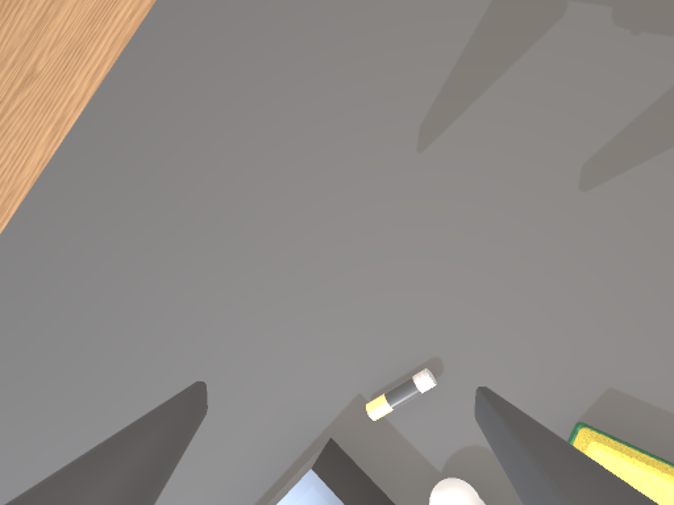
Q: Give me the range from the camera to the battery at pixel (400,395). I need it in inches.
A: 9.0 inches
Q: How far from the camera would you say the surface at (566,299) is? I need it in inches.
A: 8.4 inches
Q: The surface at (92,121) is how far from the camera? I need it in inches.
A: 11.8 inches
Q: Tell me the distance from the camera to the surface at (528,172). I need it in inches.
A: 8.6 inches
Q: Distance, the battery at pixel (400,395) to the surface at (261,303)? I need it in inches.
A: 4.2 inches
